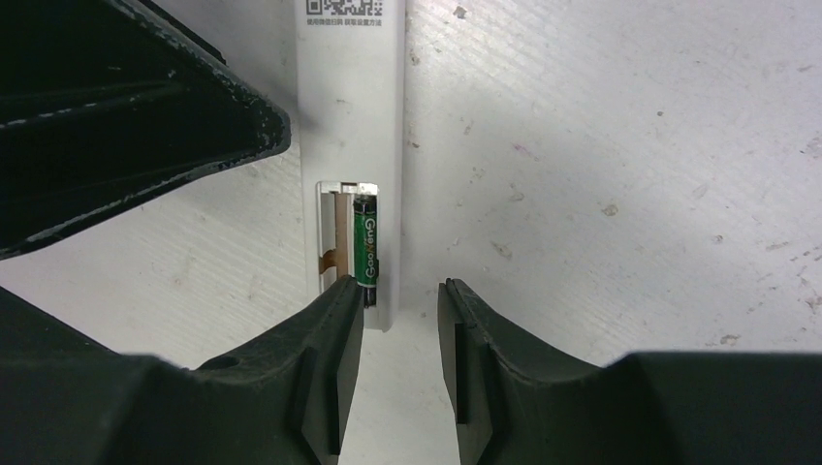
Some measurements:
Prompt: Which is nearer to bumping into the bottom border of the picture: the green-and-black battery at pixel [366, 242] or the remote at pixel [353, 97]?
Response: The green-and-black battery

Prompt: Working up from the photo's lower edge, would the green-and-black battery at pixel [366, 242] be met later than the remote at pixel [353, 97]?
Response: No

